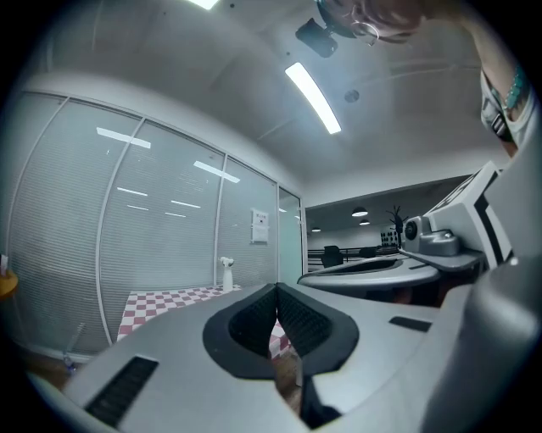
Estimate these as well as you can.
### Please report how much more distance separates the camera from the spot at pixel (312, 154) than from the spot at pixel (333, 254).
Relative to the camera, the spot at pixel (312, 154) is deeper than the spot at pixel (333, 254) by 1.3 feet.

### Tell me the distance from the viewpoint to the spot at pixel (272, 274).
Along the camera's viewing axis, the spot at pixel (272, 274) is 6.2 feet out.

### How much farther into the scene does the spot at pixel (377, 206) lie than the spot at pixel (183, 265)?
Compared with the spot at pixel (183, 265), the spot at pixel (377, 206) is farther from the lens by 9.7 feet.

### Find the depth of the spot at pixel (230, 113).
Along the camera's viewing axis, the spot at pixel (230, 113) is 5.6 feet out.

### the depth at the spot at pixel (276, 174)?
In this image, the depth of the spot at pixel (276, 174) is roughly 7.9 feet.

